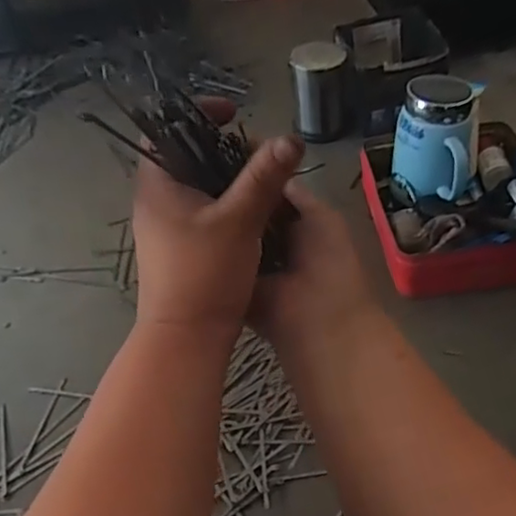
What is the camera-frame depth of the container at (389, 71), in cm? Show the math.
Opposite edges: (363, 19), (392, 131)
Actual size parallel to the image plane ≈ 16.9 cm
Apparent size = √((392 - 363)² + (131 - 19)²) = 116 px
Focal length ≈ 620 px
Distance = focal length × actual size / apparent size = 620 × 16.9 / 116 = 90.3 cm
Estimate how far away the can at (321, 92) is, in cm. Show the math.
Opposite edges: (318, 40), (318, 143)
Actual size parallel to the image plane ≈ 14.7 cm
Apparent size = 143 - 40 = 103 px
Distance = focal length × actual size / apparent size = 620 × 14.7 / 103 = 88.5 cm
